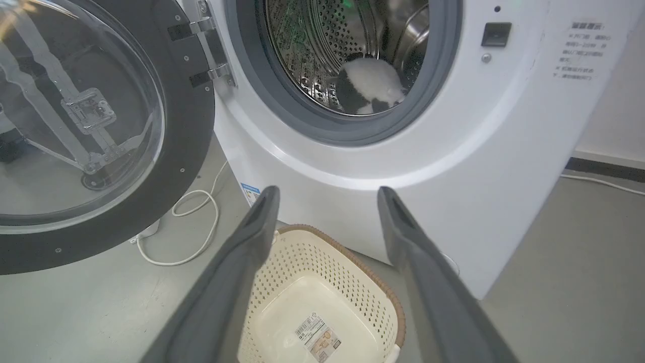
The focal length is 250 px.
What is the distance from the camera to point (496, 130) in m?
0.267

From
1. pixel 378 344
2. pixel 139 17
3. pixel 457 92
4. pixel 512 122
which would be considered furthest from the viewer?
pixel 378 344

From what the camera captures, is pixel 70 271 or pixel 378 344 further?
pixel 70 271

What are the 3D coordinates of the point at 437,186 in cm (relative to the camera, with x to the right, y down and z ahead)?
(16.6, 0.9, 35.2)

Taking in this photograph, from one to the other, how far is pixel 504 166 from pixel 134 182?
20.77 inches

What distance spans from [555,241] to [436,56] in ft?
1.934

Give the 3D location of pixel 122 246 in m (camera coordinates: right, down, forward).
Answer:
(-0.625, 0.210, 0.763)

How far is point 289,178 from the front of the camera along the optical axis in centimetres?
53.5

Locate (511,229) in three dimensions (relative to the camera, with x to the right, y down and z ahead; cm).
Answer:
(26.2, 6.8, 33.3)

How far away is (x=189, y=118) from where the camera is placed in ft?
1.379

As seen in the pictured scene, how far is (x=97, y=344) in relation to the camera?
536mm

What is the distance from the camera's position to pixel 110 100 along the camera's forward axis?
34.2 centimetres

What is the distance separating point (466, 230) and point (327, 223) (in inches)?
11.22

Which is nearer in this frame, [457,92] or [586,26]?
[586,26]

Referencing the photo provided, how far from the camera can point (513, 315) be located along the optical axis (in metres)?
0.463

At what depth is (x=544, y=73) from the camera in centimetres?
21.5

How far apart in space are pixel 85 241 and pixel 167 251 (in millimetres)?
380

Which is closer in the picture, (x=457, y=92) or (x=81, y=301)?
(x=457, y=92)

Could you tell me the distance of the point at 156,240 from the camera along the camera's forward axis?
0.760 meters

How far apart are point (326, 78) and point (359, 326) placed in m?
0.549

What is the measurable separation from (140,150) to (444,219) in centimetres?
49.2

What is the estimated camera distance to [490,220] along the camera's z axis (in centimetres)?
34.4

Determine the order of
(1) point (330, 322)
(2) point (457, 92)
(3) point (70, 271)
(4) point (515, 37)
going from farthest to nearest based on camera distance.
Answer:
(3) point (70, 271) → (1) point (330, 322) → (2) point (457, 92) → (4) point (515, 37)
